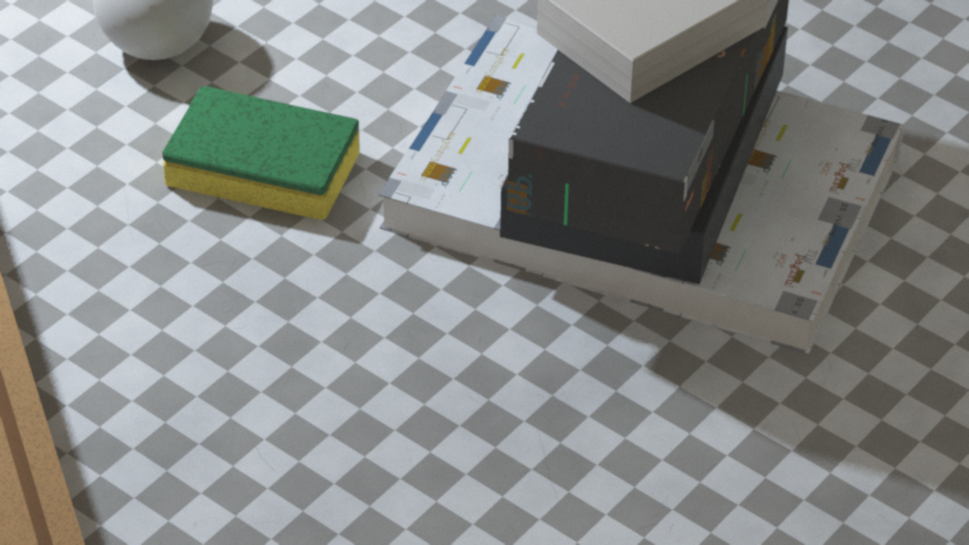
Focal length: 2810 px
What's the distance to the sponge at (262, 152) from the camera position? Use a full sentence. From the viewpoint of this photo, the sponge at (262, 152) is 4.9 ft away.
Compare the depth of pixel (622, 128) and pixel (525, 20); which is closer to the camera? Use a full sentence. In the comparison between pixel (622, 128) and pixel (525, 20), the closer to the camera is pixel (622, 128).
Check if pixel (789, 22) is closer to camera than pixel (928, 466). no
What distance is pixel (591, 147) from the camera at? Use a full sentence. The depth of pixel (591, 147) is 4.5 ft.
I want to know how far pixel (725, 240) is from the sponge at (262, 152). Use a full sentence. Going straight from pixel (725, 240) to the sponge at (262, 152) covers 0.8 ft.
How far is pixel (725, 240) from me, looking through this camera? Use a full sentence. The estimated depth of pixel (725, 240) from the camera is 4.7 ft.
